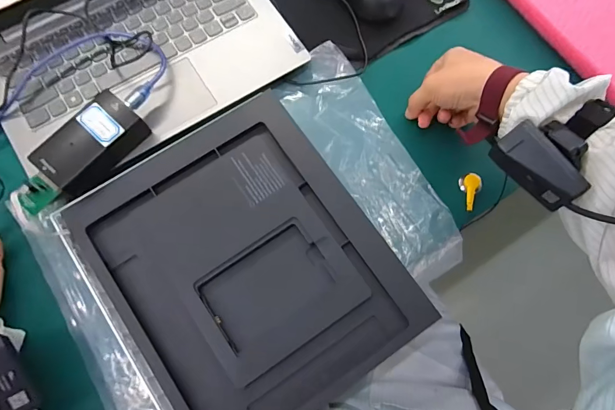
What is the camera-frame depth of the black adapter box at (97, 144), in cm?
34.4
